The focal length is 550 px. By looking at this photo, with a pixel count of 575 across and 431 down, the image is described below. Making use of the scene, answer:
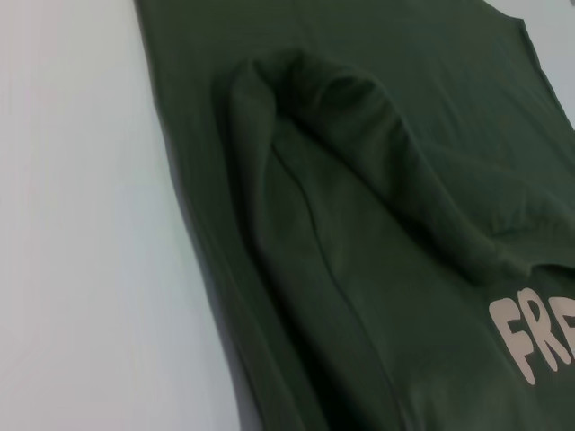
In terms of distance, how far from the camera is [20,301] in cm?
15.2

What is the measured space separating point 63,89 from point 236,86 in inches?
3.11

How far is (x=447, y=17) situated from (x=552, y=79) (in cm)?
21.4

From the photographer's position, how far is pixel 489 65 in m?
0.509

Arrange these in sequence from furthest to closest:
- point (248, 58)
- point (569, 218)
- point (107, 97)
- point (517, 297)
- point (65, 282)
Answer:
point (569, 218) > point (517, 297) > point (248, 58) > point (107, 97) > point (65, 282)

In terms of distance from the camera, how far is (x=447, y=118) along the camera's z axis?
39.3 centimetres

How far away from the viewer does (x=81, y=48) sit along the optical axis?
0.679ft

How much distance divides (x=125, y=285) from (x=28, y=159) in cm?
5.0

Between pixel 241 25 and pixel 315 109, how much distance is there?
5.9cm

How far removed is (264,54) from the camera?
0.273 m

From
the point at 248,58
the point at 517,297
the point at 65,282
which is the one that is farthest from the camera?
the point at 517,297

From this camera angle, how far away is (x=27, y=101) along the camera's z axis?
0.182 metres

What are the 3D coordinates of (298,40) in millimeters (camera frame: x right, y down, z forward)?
(10, -101, 310)

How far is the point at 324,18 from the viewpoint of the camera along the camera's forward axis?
0.345 m

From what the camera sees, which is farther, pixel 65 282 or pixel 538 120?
pixel 538 120

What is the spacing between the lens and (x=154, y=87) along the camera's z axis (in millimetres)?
221

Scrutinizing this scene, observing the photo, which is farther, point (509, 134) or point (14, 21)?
point (509, 134)

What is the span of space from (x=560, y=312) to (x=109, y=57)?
31.8cm

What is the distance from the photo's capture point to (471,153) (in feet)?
1.282

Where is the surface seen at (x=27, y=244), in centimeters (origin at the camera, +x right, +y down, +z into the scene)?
(-7.4, 0.7, 16.0)

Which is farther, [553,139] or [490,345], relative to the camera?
[553,139]

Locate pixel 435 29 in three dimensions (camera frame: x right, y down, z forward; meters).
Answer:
(0.129, -0.160, 0.463)

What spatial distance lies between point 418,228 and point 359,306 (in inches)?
3.21
